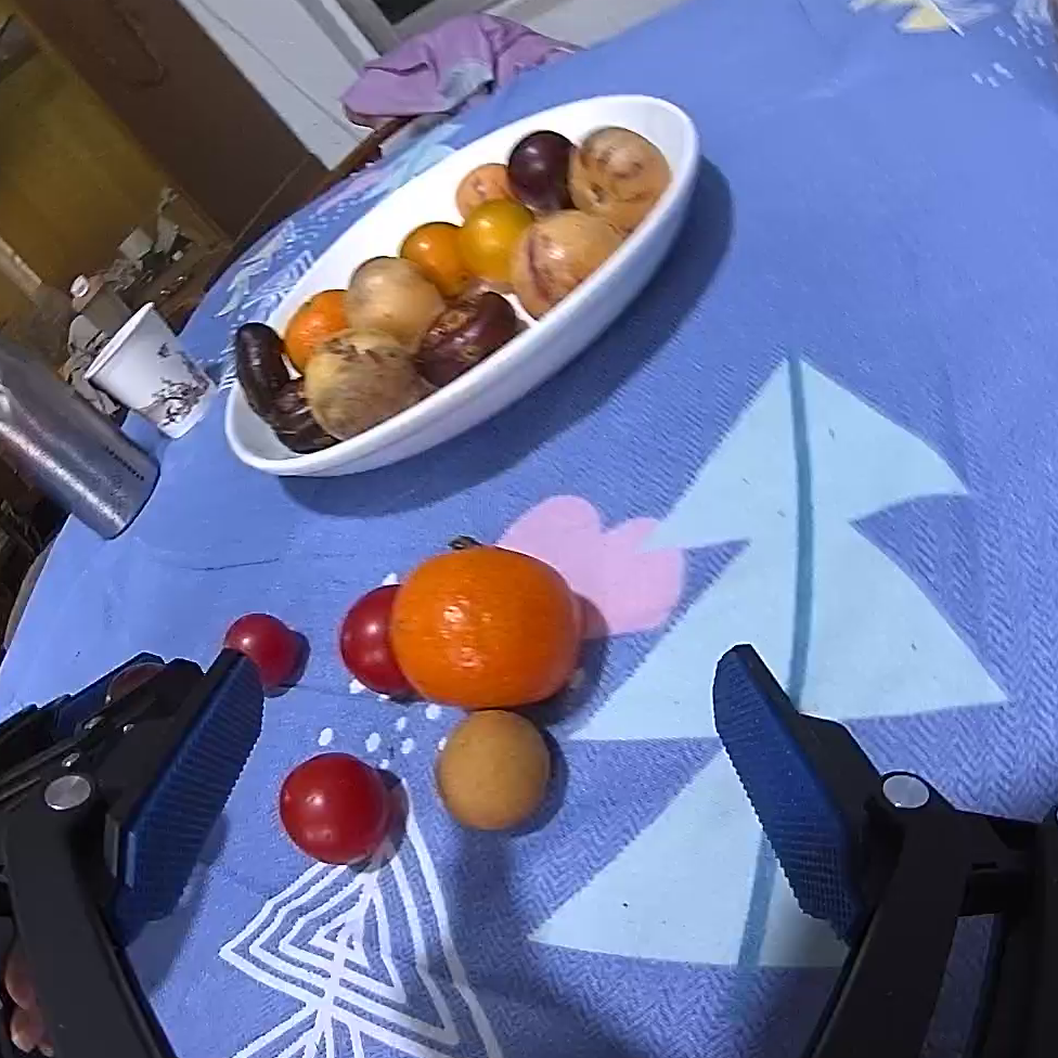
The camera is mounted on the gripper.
the orange @ (484,621) est. width	0.04 meters
the red tomato @ (333,802) vs the paper cup nearer camera	the red tomato
larger camera distance the orange @ (484,621) or the white plate	the white plate
